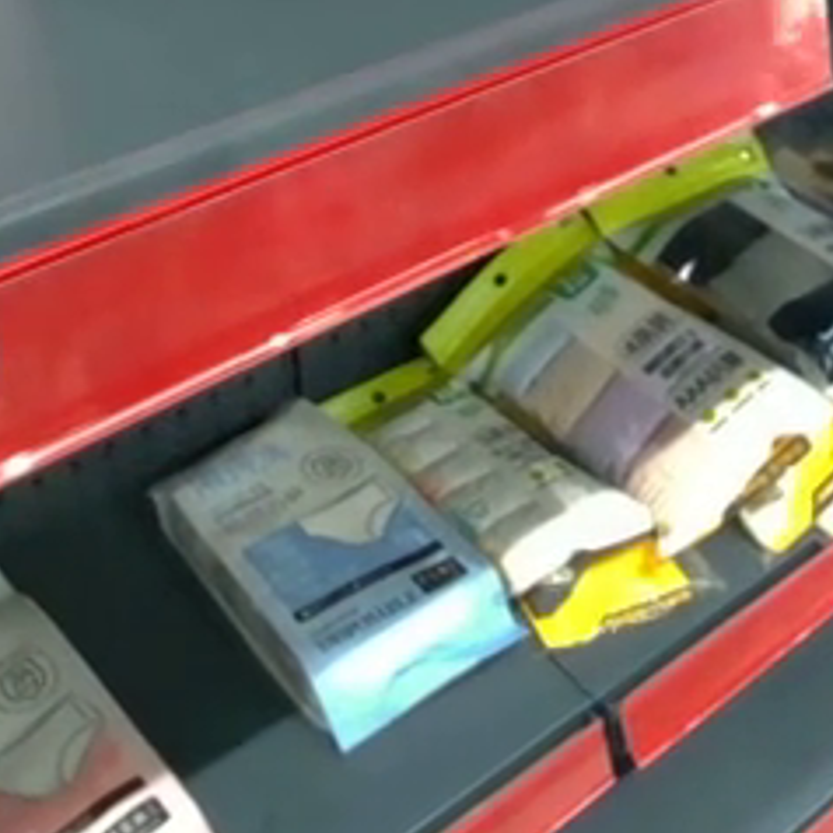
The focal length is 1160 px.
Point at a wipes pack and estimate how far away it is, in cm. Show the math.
Location: (358, 589)
Opposite edges: (242, 634), (421, 500)
Size in the image = √((421 − 242)² + (634 − 500)²) = 224 px
Actual size ≈ 12.9 cm
Depth = focal length × actual size ÷ size in the image = 1160 × 12.9 ÷ 224 = 66.8 cm
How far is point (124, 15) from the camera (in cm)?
29.5
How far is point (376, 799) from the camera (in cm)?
58.5
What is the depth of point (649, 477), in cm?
68.1
